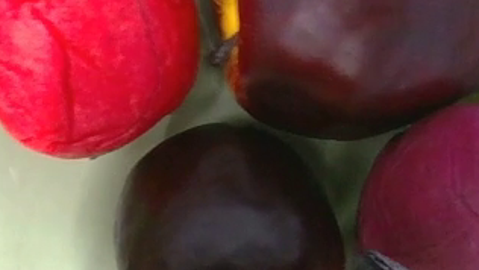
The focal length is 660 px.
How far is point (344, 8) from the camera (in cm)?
14.0
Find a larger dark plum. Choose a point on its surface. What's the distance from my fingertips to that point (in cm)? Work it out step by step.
Where the fingertips would meet: at (162, 264), depth ≈ 15.0 cm
Larger dark plum: at (228, 237), depth ≈ 16.1 cm
Ahead = object depth - fingertip depth = 16.1 - 15.0 = 1.1 cm
Right of the fingertips ≈ 1.6 cm
Down from the fingertips ≈ -0.5 cm
Total distance = √(ahead² + right² + down²) = √(1.1² + 1.6² + (-0.5)²) = 2.0 cm
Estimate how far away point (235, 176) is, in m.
0.165
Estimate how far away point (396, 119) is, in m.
0.159
